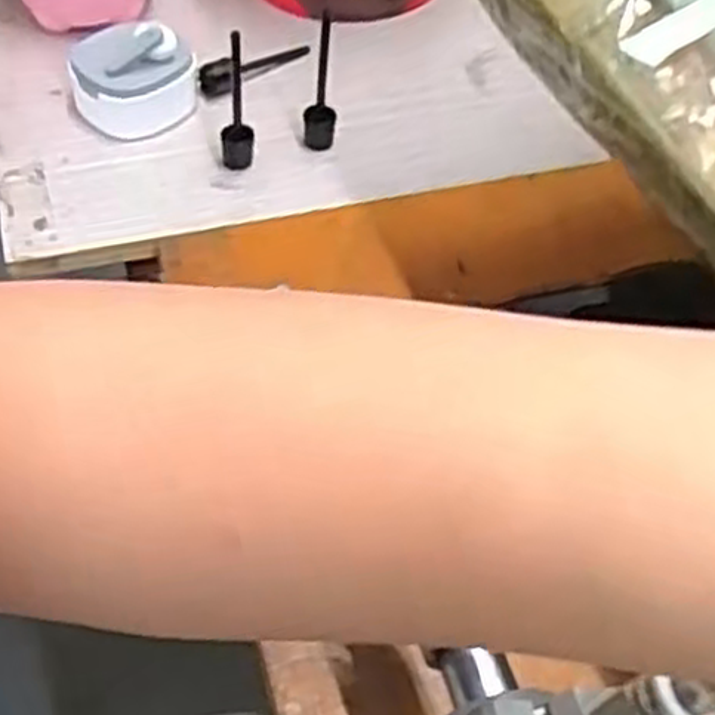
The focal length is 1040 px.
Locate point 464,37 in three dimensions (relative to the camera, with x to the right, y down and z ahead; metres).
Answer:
(0.050, -0.159, 0.545)

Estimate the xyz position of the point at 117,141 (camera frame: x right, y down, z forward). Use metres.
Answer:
(-0.113, -0.100, 0.478)

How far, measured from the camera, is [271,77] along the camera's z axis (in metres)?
0.521

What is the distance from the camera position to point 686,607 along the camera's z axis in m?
0.126

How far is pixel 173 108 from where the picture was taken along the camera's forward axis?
1.577 feet

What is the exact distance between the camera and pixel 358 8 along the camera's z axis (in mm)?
548

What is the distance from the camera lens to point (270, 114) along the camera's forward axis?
0.521 meters

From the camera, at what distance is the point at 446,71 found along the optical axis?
20.81 inches

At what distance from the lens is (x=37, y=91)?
0.500 meters

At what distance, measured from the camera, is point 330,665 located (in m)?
0.312

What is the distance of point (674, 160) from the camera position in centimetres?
26.9

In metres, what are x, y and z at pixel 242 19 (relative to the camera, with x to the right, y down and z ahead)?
(-0.065, -0.182, 0.570)
